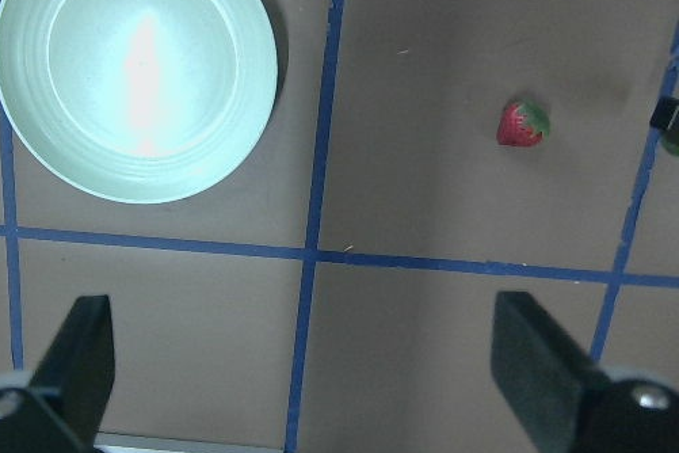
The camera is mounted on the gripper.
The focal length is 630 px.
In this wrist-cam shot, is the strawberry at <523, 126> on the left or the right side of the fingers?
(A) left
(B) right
(B) right

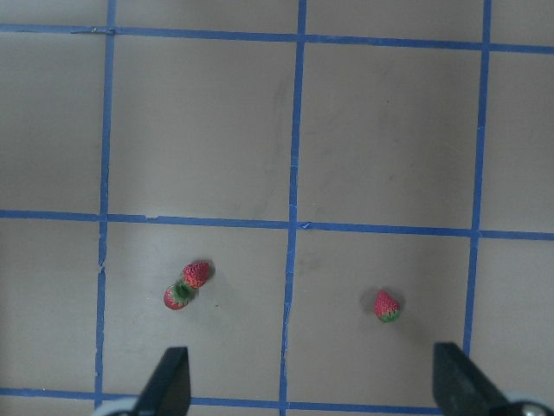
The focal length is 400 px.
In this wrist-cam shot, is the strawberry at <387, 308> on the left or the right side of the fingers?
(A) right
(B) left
(A) right

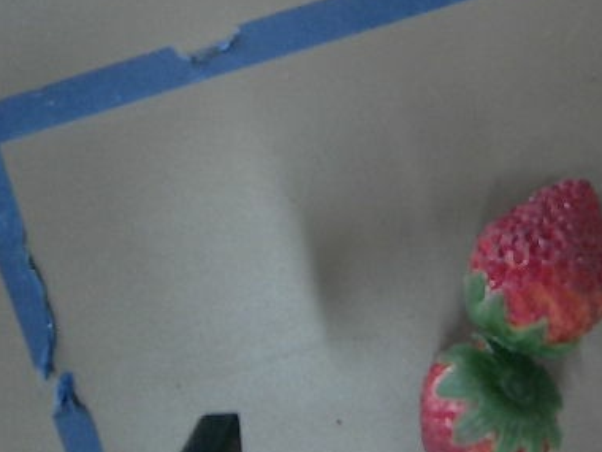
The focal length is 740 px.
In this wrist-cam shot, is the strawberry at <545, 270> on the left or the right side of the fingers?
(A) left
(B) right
(B) right

